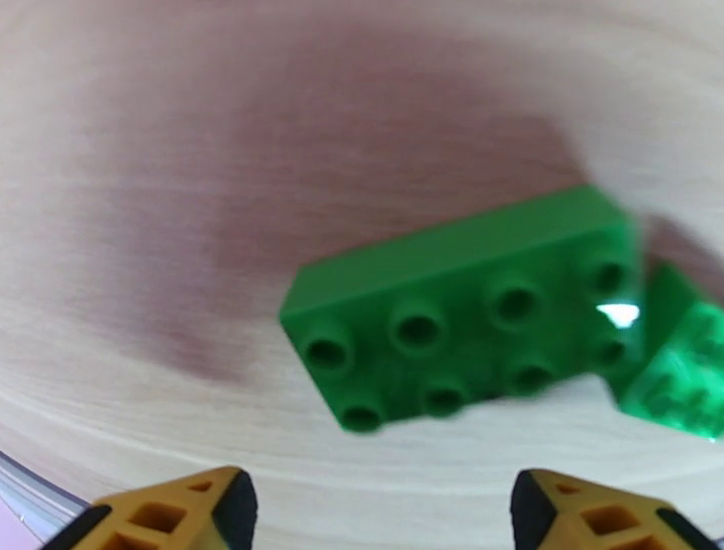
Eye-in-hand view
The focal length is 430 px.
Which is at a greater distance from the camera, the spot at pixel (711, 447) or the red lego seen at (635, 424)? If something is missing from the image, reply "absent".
absent
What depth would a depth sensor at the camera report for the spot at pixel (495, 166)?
Around 7.5 cm
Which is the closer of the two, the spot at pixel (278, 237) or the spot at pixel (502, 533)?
The spot at pixel (278, 237)
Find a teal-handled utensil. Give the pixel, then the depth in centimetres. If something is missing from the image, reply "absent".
absent
